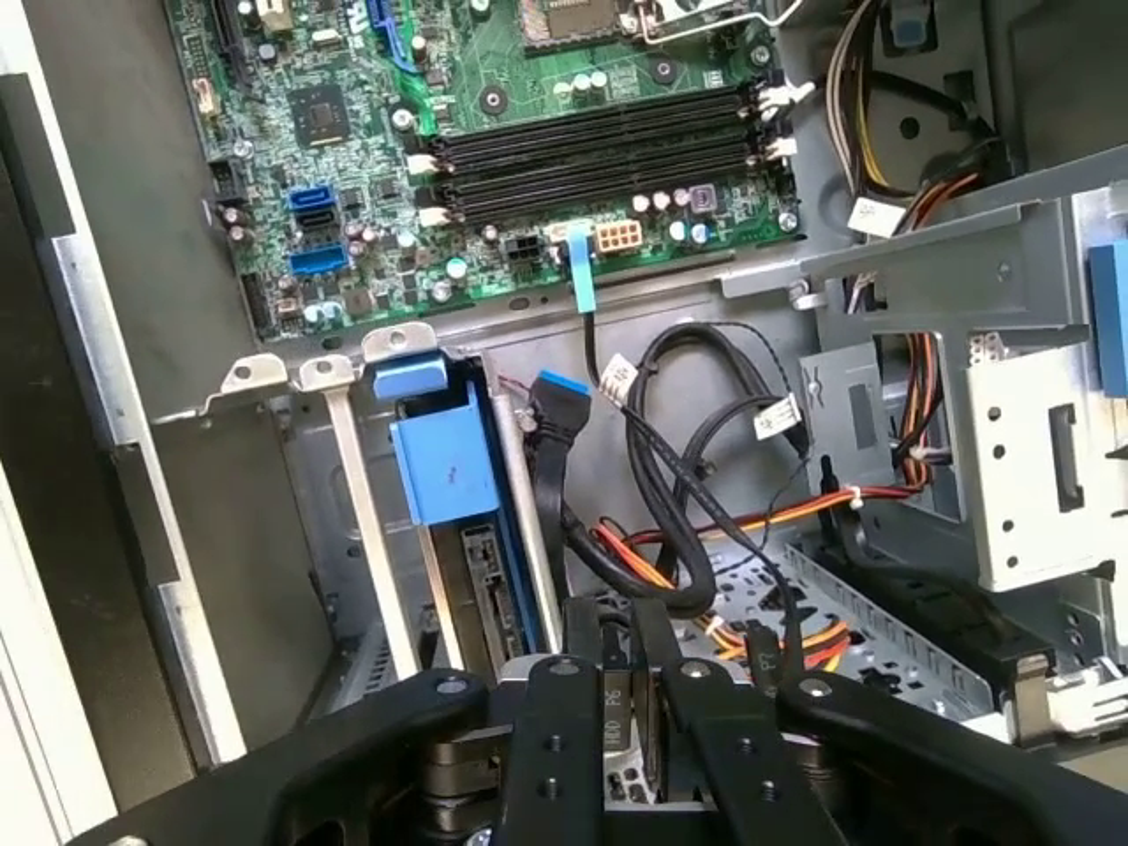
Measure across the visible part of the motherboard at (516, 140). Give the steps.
Real size ≈ 23.0 cm
Edge pixels: (211, 171), (758, 117)
Size in the image = sqrt((758 - 211)^2 + (171 - 117)^2) = 550 px
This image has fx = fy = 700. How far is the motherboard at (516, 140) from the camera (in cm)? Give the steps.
Depth = focal length * real size / size in the image = 700 * 23.0 / 550 = 29.3 cm
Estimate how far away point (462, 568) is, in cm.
17.7
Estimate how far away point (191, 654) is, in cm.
15.7
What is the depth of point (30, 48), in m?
0.140
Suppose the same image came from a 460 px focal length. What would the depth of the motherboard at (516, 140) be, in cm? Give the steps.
Depth = focal length * real size / size in the image = 460 * 23.0 / 550 = 19.2 cm
